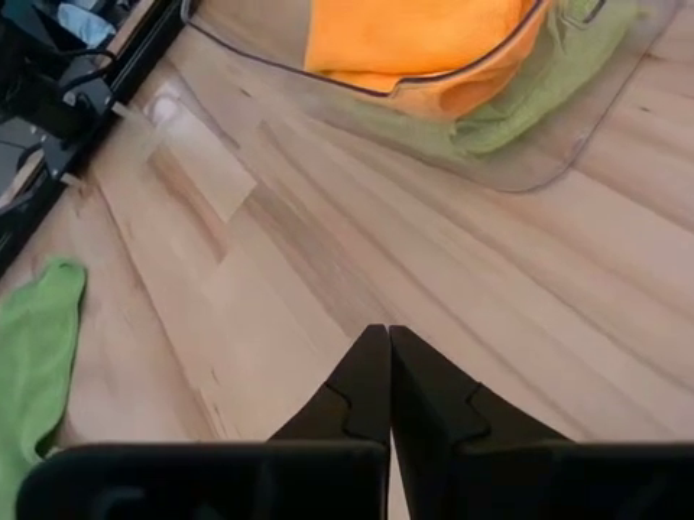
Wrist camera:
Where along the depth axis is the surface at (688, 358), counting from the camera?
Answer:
18 cm
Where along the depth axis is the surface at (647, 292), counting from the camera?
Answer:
20 cm
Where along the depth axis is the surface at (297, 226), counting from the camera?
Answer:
33 cm
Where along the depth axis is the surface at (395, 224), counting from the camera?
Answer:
29 cm
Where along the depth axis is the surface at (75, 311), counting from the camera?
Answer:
45 cm
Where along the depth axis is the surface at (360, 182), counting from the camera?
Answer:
32 cm
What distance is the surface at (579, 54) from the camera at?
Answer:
24 cm
